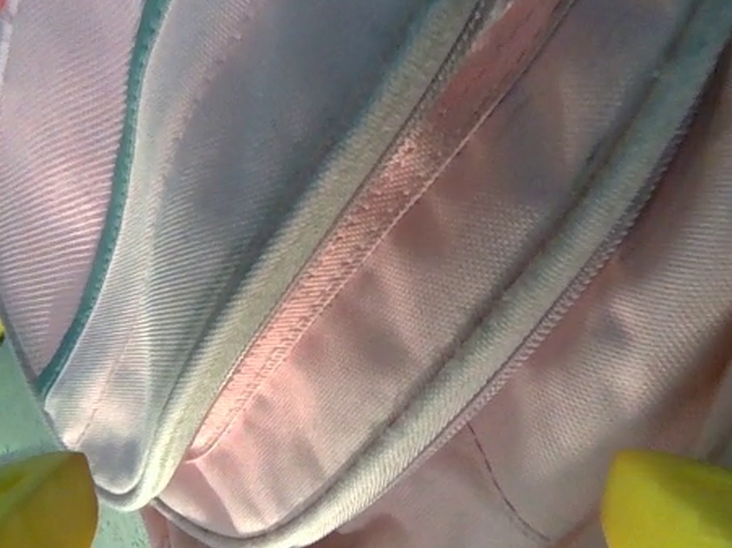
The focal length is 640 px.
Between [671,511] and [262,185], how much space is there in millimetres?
74

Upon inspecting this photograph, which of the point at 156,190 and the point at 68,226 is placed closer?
the point at 156,190

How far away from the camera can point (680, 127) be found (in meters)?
0.10

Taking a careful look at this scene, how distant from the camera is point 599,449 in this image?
0.361ft

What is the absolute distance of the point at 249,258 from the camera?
0.366 ft

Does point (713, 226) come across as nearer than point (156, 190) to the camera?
Yes

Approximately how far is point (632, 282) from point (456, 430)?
0.05 meters

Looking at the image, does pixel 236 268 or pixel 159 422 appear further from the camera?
pixel 159 422

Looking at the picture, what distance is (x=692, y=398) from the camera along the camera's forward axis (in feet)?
0.33

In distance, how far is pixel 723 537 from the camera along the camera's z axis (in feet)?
0.23

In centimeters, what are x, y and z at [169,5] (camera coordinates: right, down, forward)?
(-3.7, -5.0, 11.5)

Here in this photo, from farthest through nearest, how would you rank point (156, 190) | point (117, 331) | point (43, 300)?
point (43, 300) > point (117, 331) > point (156, 190)

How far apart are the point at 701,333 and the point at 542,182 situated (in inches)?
1.30

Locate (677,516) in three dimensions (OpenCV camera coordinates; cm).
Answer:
(3.7, 2.8, 7.7)

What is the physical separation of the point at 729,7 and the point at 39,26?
0.562 ft

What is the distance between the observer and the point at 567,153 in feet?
0.33

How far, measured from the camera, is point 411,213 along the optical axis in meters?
0.11

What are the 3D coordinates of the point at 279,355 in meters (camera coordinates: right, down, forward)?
(-0.018, 0.017, 0.135)

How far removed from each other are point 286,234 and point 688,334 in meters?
0.07

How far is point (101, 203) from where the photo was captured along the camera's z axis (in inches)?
6.36

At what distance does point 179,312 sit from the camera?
126 millimetres

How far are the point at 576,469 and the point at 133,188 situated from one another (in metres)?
0.10

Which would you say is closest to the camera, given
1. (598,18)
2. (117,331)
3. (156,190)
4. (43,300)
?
(598,18)
